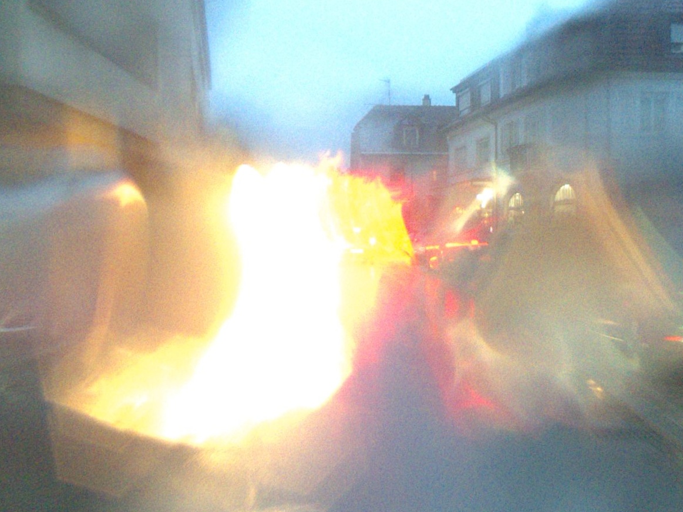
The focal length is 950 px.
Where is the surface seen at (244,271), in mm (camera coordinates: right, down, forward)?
(-4307, 649, 42758)

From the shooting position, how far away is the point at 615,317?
10.4 meters

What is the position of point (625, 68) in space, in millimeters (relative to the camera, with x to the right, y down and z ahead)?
(11074, -6968, 36196)

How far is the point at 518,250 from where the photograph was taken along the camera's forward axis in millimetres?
19723

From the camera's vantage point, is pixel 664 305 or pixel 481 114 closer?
pixel 664 305

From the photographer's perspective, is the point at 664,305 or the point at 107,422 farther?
the point at 664,305

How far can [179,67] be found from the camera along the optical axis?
31414mm

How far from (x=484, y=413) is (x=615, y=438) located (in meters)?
1.14

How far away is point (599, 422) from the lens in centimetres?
750

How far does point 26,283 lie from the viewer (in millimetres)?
12427

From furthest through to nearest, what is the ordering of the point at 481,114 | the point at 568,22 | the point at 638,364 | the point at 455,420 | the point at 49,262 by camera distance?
the point at 481,114 > the point at 568,22 > the point at 49,262 > the point at 638,364 > the point at 455,420

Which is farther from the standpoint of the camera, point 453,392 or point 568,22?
point 568,22

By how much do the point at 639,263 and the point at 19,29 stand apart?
11236 mm

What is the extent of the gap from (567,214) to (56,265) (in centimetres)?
3131

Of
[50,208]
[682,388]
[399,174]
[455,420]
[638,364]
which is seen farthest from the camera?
[399,174]

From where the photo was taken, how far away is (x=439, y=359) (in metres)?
10.8

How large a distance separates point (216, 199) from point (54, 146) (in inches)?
1713

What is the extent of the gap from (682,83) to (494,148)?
1353 centimetres

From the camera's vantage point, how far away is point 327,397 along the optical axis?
27.1ft

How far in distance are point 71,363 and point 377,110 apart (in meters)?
61.1

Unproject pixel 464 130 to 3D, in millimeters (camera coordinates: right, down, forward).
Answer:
(7119, -6927, 54463)

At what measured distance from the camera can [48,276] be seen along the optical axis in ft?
42.0

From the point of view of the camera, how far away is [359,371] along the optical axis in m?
9.81
